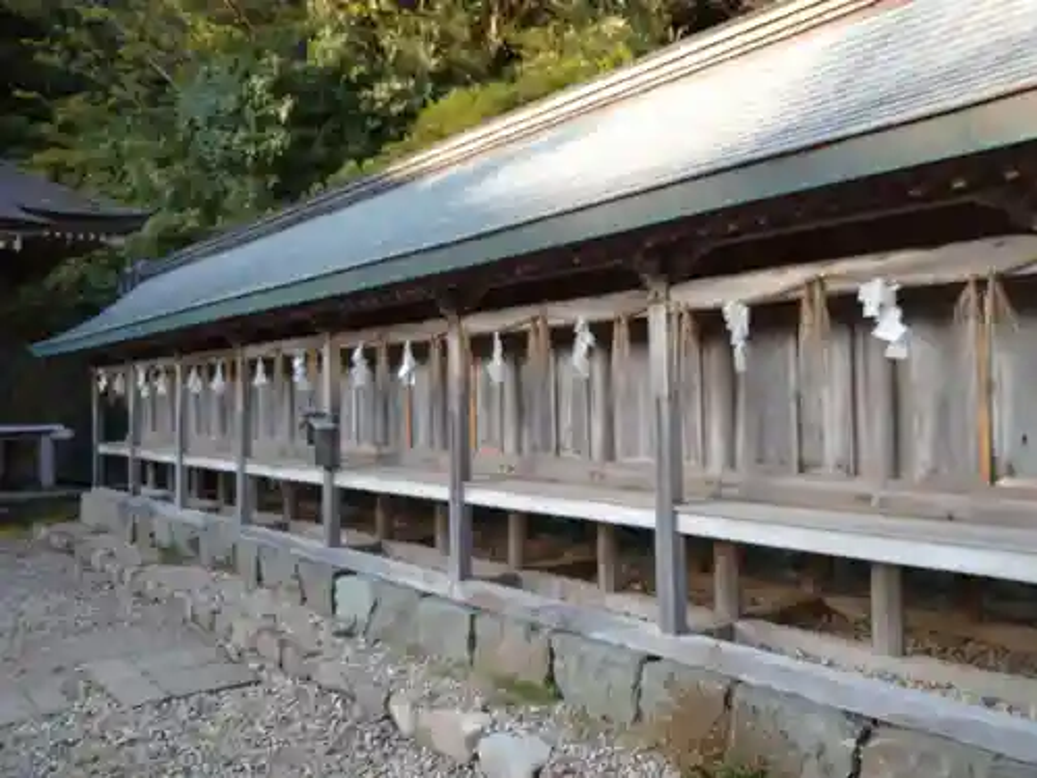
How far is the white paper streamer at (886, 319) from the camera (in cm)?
362.5
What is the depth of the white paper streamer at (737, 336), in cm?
423.0
